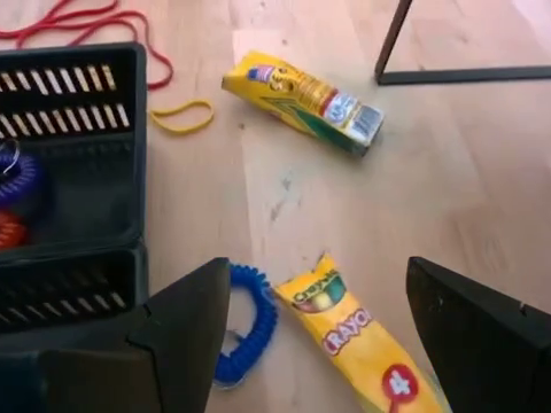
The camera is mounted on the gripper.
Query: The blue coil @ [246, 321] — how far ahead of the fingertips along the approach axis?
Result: 0.049m
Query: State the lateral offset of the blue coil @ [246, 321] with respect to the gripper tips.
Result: Left by 0.027m
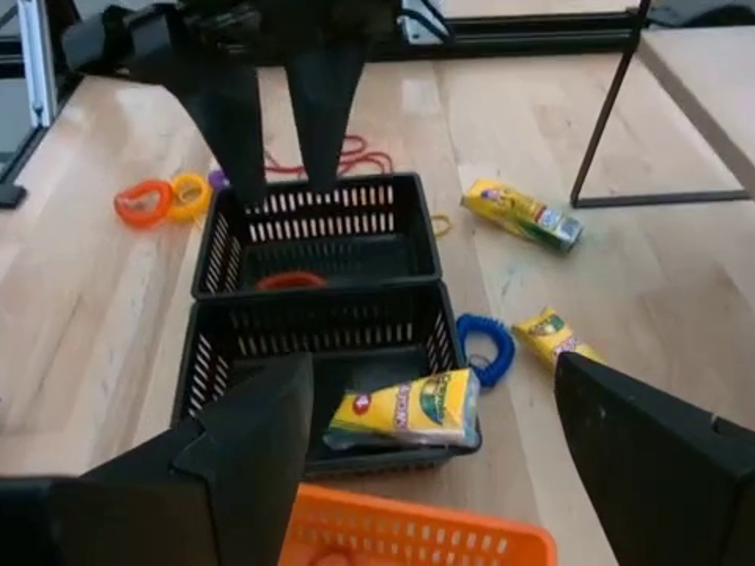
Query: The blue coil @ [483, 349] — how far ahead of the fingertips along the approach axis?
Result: 0.213m
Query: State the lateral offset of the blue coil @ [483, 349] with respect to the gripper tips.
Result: Right by 0.057m
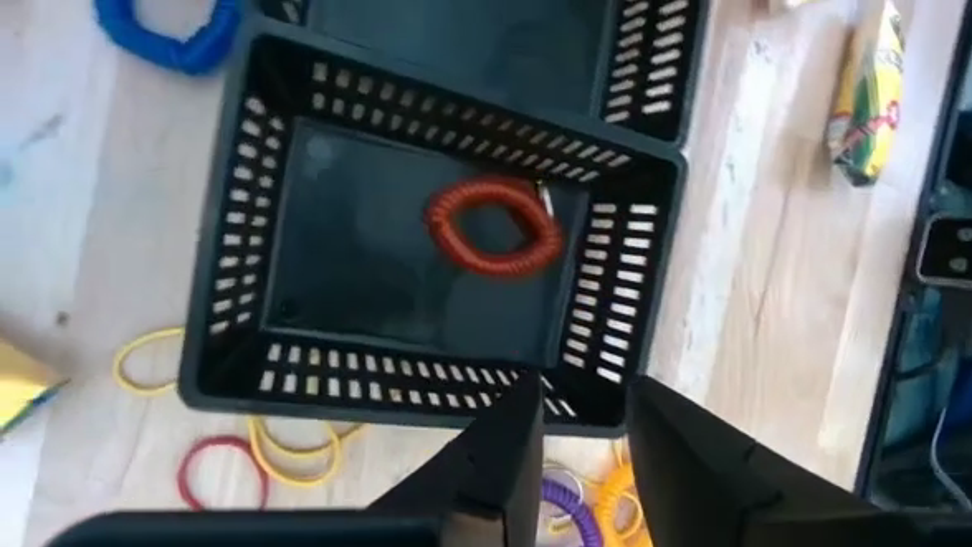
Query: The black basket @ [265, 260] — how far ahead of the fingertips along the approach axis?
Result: 0.094m
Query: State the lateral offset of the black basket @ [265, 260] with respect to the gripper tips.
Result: Left by 0.110m
